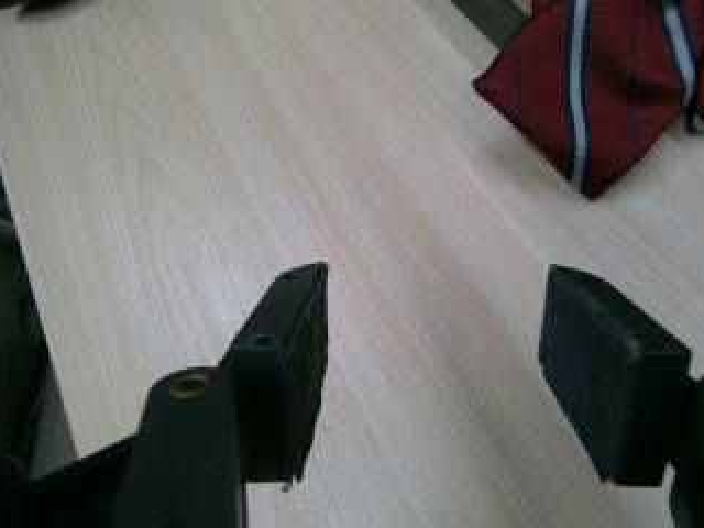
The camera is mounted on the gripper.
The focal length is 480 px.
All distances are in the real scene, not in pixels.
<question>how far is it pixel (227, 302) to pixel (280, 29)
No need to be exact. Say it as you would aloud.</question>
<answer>thirteen centimetres</answer>
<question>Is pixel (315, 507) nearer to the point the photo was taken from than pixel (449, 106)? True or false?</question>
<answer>true</answer>
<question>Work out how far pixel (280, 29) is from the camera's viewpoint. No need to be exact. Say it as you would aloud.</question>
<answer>twenty-three centimetres</answer>
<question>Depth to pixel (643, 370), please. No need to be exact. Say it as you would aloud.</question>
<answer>seven centimetres</answer>
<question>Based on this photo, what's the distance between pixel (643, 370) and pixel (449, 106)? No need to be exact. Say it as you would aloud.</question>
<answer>fifteen centimetres</answer>
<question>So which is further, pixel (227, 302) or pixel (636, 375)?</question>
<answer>pixel (227, 302)</answer>
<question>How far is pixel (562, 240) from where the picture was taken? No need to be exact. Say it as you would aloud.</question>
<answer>seventeen centimetres</answer>
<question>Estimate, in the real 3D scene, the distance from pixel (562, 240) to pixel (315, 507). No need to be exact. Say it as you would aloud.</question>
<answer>thirteen centimetres</answer>
